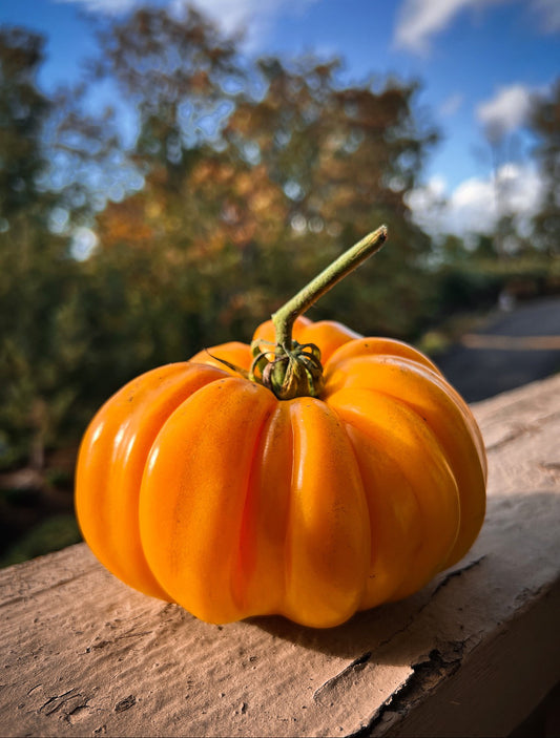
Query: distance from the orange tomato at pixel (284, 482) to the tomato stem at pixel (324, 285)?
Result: 43 mm
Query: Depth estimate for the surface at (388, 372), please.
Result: 177 mm
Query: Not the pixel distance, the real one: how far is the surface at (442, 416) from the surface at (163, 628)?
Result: 71 mm
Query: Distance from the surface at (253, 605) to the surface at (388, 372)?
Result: 54 mm
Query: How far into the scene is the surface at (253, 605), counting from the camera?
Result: 164 mm
